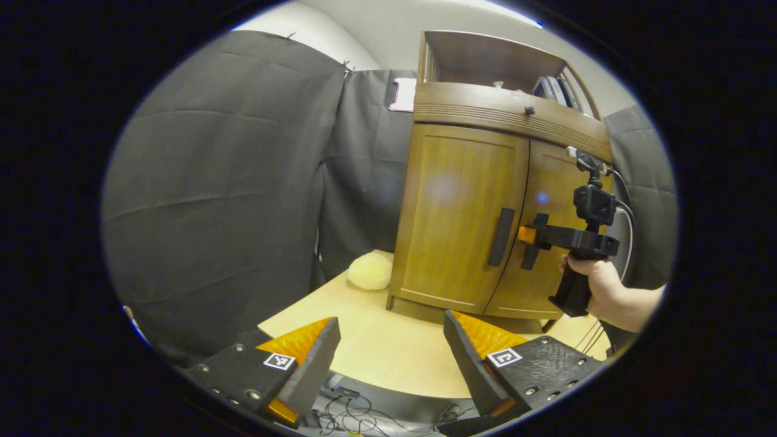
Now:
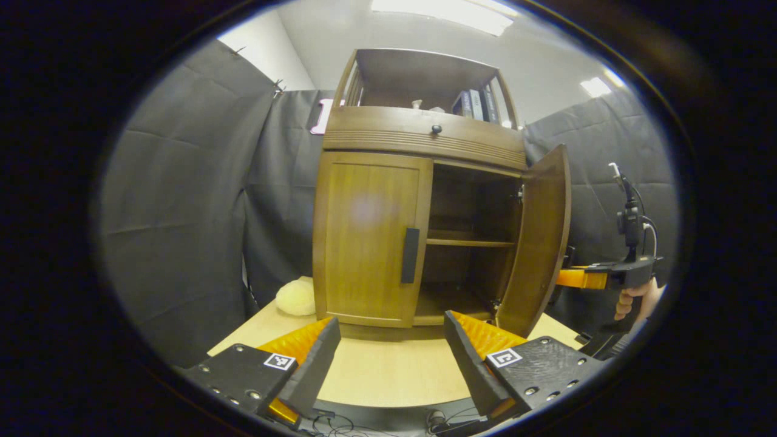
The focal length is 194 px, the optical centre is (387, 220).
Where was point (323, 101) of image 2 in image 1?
[397, 79]
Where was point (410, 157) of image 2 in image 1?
[504, 135]
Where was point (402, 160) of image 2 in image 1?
[497, 137]
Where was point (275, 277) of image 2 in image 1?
[349, 249]
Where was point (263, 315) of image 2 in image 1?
[330, 287]
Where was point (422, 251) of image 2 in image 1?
[513, 233]
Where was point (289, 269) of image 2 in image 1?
[365, 242]
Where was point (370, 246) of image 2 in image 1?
[460, 224]
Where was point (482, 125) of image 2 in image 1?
[569, 112]
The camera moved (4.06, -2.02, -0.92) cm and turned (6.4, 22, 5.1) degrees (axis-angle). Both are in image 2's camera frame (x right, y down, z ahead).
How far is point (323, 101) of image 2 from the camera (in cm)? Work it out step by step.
In image 1: (397, 79)
Lens distortion: too large to triangulate
Depth: about 84.4 cm
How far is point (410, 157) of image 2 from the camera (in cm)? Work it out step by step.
In image 1: (504, 135)
Lens distortion: too large to triangulate
Depth: about 43.7 cm
